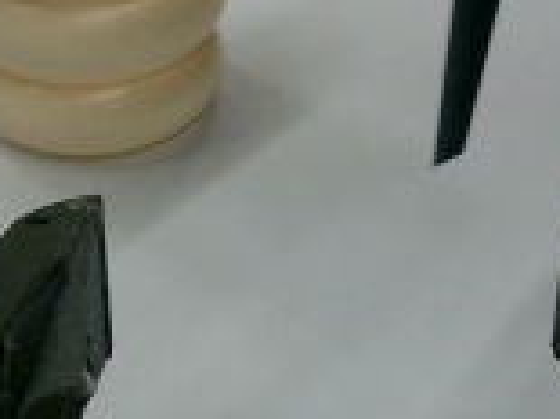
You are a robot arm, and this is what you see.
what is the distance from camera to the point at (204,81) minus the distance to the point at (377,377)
2.2 in

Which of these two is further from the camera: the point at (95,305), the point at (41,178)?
the point at (41,178)

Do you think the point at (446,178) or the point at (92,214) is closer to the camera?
the point at (92,214)

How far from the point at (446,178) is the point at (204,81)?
3.9 in

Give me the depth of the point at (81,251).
3.6 in

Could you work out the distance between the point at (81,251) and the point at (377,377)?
6.3 in

